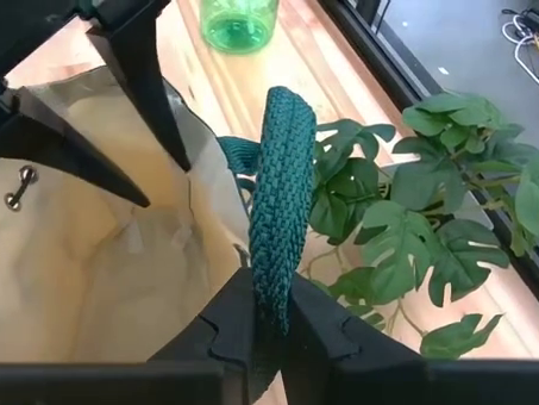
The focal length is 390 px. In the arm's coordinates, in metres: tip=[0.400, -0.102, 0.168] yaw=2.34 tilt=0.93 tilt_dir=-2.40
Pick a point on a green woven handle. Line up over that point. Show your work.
Green woven handle: pixel (270, 257)
Where the gripper would land: (266, 281)
Offset right in the picture ≈ -0.001 m
Offset up in the picture ≈ -0.003 m
Picture right, in the arm's axes = (cos(yaw), sin(yaw)) = (cos(2.34), sin(2.34)) = (-0.696, 0.718)
Picture up, in the arm's axes = (-sin(yaw), cos(yaw)) = (-0.718, -0.696)
Move = offset right · picture right + offset up · picture up = -0.001 · (-0.696, 0.718) + (-0.003) · (-0.718, -0.696) = (0.003, 0.001) m
Goal = tip + move = (0.400, -0.102) + (0.003, 0.001) = (0.403, -0.101) m
Distance to move = √(0.003² + 0.001²) = 0.003 m
Already lined up (within 0.02 m)? 0.003 < 0.02, so yes
